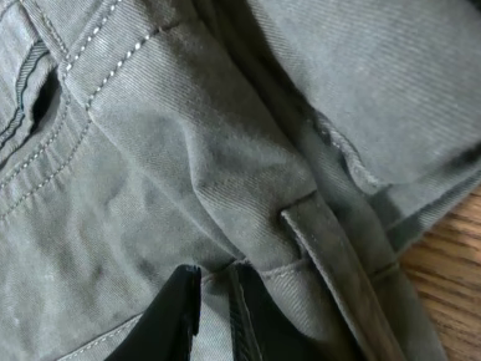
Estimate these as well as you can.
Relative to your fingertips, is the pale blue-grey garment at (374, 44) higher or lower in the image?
higher

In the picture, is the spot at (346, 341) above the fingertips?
no

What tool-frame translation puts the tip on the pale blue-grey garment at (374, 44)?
right 1.2 inches, then up 2.2 inches, then forward 0.1 inches

